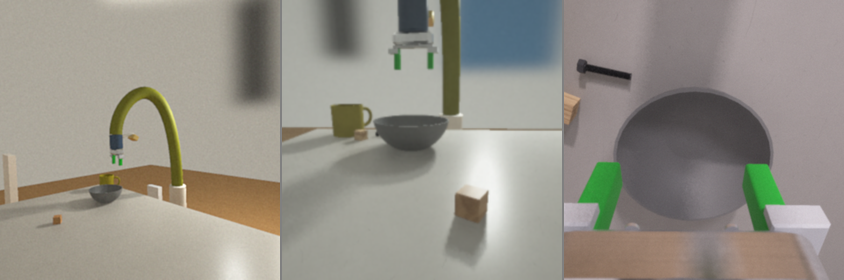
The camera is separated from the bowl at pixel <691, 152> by 32.9 cm.
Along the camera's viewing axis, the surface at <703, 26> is 26.1 cm out.
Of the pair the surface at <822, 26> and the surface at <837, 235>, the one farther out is the surface at <837, 235>.
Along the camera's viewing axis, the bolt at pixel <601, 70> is 26.7 cm out.
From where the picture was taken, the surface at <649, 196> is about 30.5 cm away.
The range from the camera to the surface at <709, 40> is 26.8 cm.
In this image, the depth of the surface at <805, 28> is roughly 26.9 cm.
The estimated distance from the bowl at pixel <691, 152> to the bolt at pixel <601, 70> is 13.6 cm.
